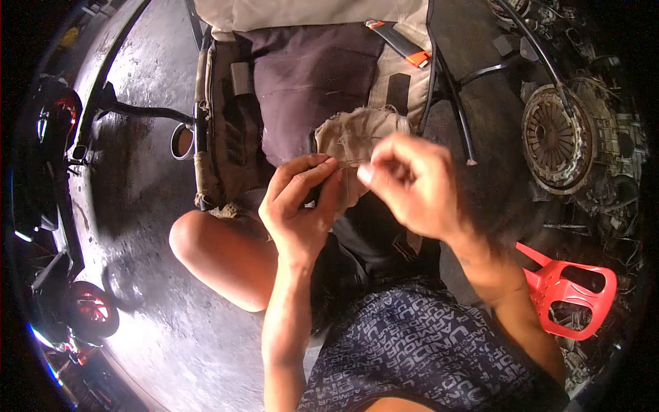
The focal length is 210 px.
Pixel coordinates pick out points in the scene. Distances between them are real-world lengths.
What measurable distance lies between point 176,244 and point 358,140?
0.301 m

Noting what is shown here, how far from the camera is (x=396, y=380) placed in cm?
17.3

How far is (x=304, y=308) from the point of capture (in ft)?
0.931

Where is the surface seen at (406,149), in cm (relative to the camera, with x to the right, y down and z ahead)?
(6.8, -5.7, 18.0)

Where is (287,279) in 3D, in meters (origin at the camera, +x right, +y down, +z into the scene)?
(-0.059, 0.087, 0.257)

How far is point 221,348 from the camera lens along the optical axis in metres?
0.840

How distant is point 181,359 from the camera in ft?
2.717

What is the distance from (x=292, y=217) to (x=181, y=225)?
7.71 inches

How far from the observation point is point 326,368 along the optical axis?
239 millimetres

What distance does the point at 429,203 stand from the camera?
6.86 inches

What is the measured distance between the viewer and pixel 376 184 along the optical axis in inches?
7.81

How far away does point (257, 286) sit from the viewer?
0.295 meters

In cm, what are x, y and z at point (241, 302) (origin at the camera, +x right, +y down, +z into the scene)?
(-15.2, 15.2, 30.4)

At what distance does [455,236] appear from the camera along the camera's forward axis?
189 millimetres
